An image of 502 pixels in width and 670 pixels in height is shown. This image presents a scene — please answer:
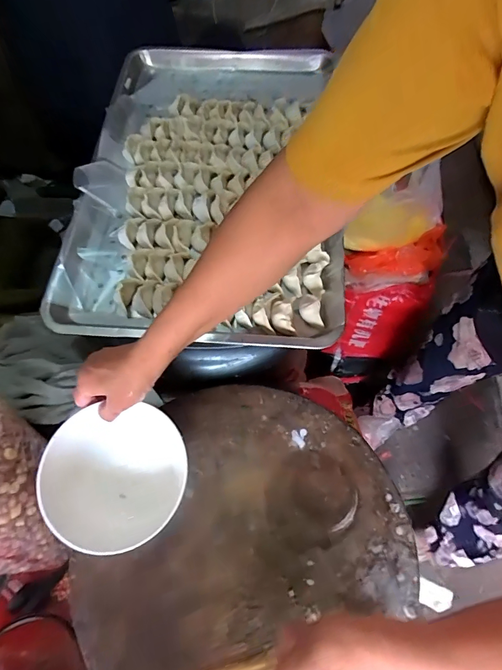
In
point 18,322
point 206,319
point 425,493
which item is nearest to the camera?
point 206,319

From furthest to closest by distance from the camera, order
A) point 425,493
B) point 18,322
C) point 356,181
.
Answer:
point 425,493 > point 18,322 > point 356,181

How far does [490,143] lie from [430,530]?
96.9cm

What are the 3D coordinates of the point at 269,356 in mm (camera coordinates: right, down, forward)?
(25, 29, 518)

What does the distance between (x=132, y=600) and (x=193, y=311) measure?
318 mm

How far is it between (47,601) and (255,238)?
0.497m

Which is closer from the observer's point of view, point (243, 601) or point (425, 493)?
point (243, 601)

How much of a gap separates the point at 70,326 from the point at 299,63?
620 millimetres

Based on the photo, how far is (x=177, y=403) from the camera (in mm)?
494

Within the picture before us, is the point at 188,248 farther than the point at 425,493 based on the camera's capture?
No

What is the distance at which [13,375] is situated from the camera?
20.90 inches

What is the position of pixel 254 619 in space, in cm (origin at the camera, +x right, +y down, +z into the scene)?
(0.4, 30.7, 41.1)

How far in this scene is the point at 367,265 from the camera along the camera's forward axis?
83.8 cm

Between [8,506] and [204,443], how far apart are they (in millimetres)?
215

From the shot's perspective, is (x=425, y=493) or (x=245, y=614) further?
(x=425, y=493)

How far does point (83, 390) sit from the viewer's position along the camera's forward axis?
1.300 feet

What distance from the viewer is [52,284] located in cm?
51.2

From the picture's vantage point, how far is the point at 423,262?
823mm

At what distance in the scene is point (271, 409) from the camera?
49.9 centimetres

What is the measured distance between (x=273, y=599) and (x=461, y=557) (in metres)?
0.668

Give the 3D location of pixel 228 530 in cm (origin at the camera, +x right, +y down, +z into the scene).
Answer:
(-2.7, 23.0, 44.8)

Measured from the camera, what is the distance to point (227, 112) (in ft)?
2.079

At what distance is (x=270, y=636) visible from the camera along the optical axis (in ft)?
1.322
